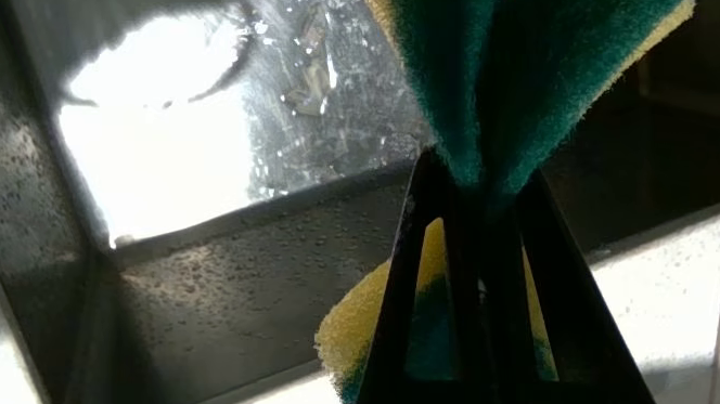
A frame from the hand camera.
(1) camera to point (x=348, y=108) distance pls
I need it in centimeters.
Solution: About 53.9 centimeters.
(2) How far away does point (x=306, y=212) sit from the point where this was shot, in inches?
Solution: About 20.8 inches.
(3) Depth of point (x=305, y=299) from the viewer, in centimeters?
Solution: About 40.4 centimeters.
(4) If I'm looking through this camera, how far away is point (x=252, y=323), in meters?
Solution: About 0.390 meters.
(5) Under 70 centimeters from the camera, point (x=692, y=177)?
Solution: Yep.
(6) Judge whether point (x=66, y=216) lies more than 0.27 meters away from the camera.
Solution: Yep.
